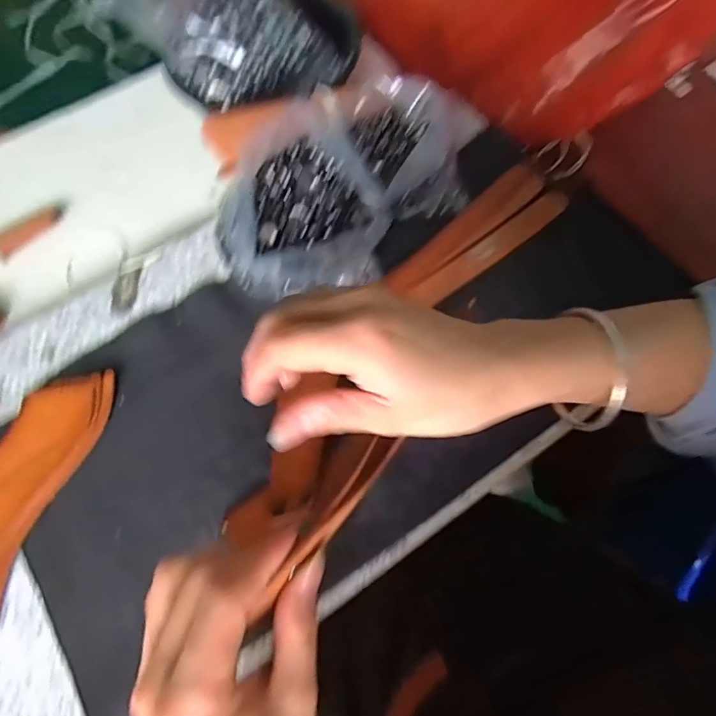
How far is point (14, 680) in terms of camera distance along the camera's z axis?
0.27 meters

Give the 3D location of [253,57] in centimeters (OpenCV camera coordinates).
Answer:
(-8.3, -23.9, 36.7)

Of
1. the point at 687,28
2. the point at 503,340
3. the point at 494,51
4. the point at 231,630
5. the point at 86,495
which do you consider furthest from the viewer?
the point at 494,51

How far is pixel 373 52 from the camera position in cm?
48.1

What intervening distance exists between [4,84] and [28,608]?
1902mm

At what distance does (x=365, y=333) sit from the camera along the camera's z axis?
6.99 inches

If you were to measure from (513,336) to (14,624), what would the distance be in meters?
0.34

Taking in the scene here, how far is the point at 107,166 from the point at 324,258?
10.27 inches

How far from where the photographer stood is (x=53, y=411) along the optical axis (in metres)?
0.32

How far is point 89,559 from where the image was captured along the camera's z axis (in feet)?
0.96

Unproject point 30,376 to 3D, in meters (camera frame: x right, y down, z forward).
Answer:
(-0.246, 0.014, 0.346)

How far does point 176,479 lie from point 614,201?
1.606 feet

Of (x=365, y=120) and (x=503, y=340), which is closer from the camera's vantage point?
(x=503, y=340)

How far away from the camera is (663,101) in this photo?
51.1cm

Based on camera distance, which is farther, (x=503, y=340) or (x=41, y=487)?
(x=41, y=487)

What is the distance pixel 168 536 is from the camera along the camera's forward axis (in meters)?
0.30

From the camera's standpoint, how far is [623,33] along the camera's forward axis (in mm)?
376

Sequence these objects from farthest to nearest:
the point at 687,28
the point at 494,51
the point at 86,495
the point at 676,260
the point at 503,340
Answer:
the point at 494,51
the point at 676,260
the point at 687,28
the point at 86,495
the point at 503,340

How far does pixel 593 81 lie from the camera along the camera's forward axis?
0.42 metres

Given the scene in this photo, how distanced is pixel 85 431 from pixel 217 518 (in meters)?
0.11

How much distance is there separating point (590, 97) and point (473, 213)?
198 mm

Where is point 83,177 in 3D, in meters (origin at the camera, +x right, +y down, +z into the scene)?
(-0.251, -0.166, 0.423)

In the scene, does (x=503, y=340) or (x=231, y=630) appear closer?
(x=231, y=630)
